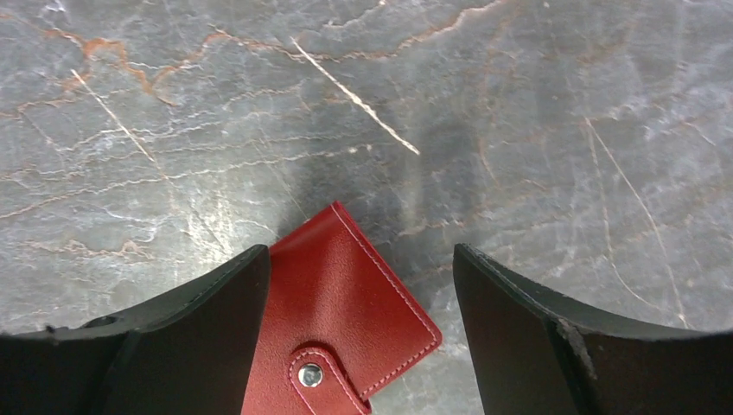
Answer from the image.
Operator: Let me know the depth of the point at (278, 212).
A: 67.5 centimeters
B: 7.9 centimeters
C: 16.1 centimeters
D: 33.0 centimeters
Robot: C
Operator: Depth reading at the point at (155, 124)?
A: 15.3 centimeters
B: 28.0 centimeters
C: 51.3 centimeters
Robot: A
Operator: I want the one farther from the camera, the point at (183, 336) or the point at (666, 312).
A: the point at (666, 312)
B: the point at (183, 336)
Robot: A
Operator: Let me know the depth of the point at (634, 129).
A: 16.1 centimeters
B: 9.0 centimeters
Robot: A
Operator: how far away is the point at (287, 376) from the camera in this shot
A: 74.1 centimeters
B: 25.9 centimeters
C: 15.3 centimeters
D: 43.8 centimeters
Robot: C
